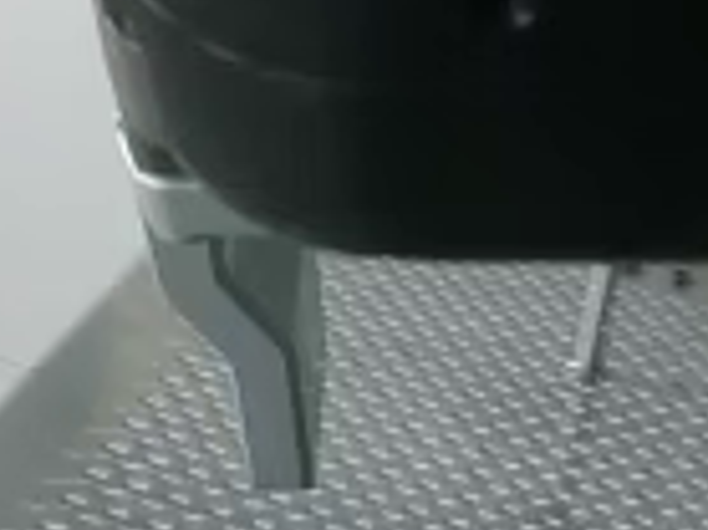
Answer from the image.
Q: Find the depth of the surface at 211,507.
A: 27.4 inches
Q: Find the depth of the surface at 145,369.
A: 30.6 inches
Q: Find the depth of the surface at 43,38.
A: 64.5 inches
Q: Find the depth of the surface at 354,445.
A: 29.2 inches
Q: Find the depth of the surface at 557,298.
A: 34.3 inches
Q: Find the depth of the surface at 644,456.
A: 29.8 inches
